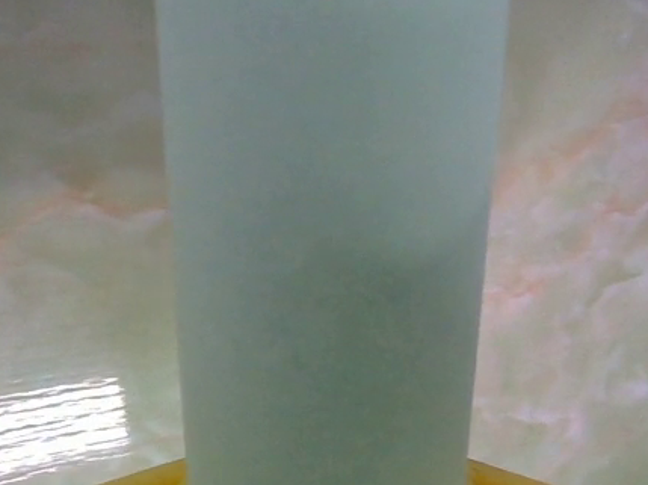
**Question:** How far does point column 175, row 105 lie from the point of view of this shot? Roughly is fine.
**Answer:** Depth: 6 cm.

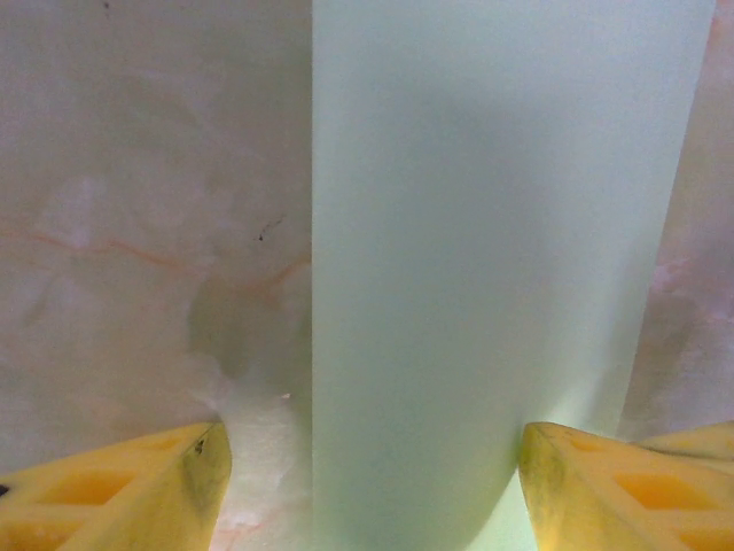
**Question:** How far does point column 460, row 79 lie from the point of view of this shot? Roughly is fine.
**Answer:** Depth: 9 cm.

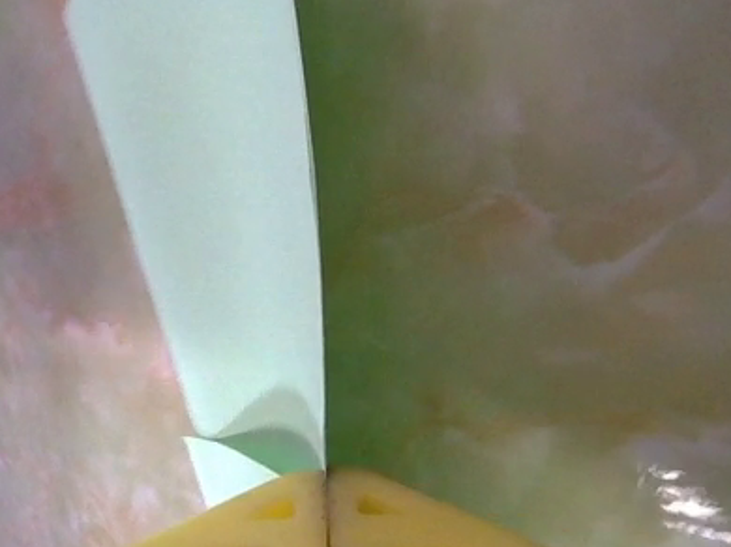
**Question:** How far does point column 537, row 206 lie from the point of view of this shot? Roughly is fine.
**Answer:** Depth: 9 cm.

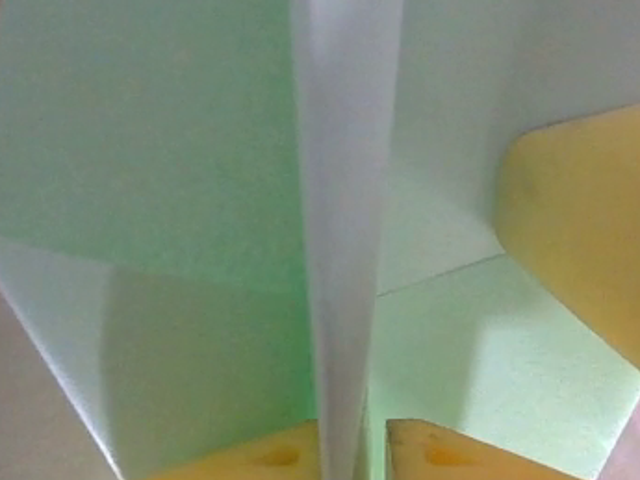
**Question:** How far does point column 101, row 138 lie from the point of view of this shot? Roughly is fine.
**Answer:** Depth: 8 cm.

